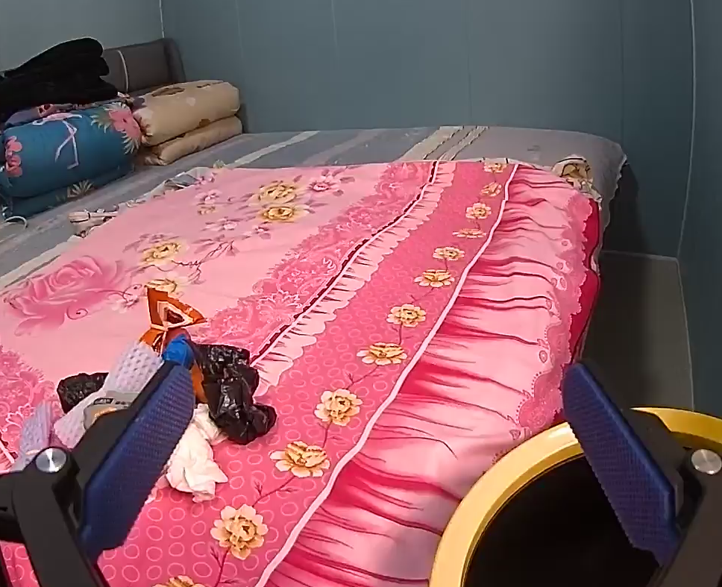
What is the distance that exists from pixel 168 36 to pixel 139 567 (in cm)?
281.4

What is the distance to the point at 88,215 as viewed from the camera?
106.9 cm

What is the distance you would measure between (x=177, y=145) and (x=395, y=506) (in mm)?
1900

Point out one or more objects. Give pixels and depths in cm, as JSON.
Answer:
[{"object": "yellow-rimmed bin", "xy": [453, 562], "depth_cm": 23.0}]

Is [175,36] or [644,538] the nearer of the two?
[644,538]

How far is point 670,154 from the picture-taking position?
1.306 metres

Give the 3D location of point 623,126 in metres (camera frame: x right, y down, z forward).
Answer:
(0.938, -0.570, 1.358)

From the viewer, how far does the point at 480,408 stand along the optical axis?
0.427 metres

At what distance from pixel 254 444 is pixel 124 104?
173.0 cm

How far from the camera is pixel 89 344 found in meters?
0.610

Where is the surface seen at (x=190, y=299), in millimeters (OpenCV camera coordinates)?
(-277, 15, 713)

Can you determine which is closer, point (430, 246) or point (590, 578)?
point (590, 578)

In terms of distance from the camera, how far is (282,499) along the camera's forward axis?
0.360m

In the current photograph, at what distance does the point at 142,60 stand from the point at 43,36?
2.072ft

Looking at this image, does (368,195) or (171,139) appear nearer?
(368,195)

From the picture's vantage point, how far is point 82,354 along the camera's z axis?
23.12 inches

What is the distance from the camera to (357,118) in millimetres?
1924

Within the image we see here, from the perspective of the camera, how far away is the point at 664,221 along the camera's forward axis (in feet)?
4.704
